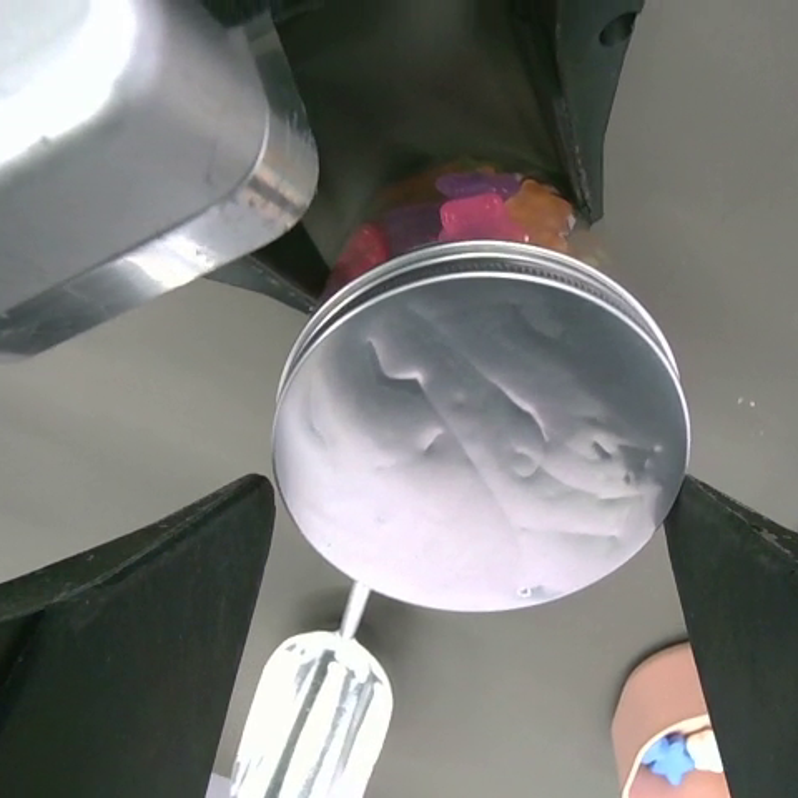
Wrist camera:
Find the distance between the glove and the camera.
I can't spot any glove.
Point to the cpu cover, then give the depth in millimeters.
The camera can't see the cpu cover from here.
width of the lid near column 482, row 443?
78 mm
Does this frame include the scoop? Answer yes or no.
yes
